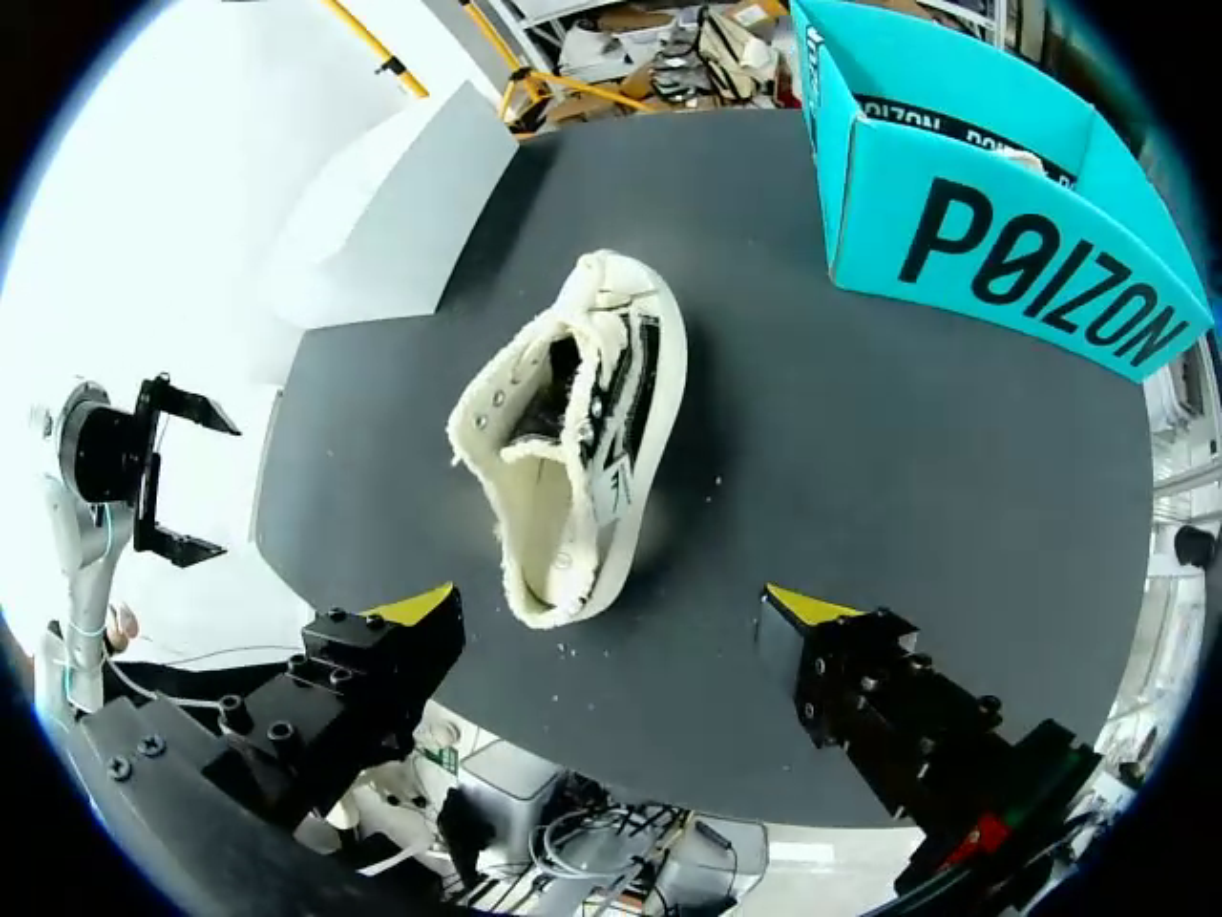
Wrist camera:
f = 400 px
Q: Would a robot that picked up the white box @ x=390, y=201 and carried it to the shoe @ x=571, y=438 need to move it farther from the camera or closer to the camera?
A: Closer
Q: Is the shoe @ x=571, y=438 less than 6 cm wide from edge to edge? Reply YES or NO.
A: NO
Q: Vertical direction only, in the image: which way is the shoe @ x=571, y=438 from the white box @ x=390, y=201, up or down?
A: Down
